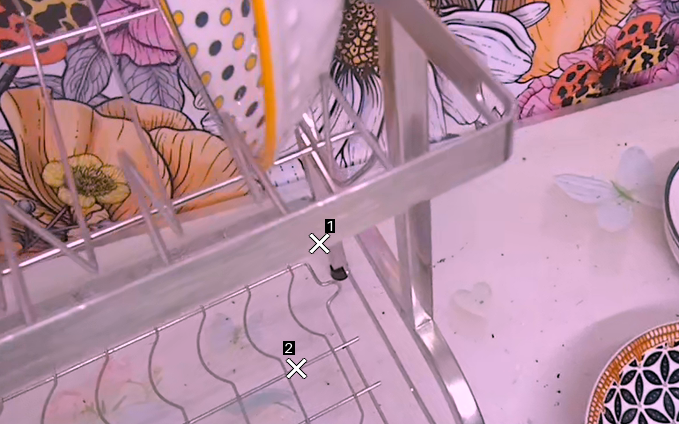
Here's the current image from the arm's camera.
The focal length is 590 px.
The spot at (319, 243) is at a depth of 0.117 metres.
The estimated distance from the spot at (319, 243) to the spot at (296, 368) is 0.368 metres.
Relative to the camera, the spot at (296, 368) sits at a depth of 0.468 metres.
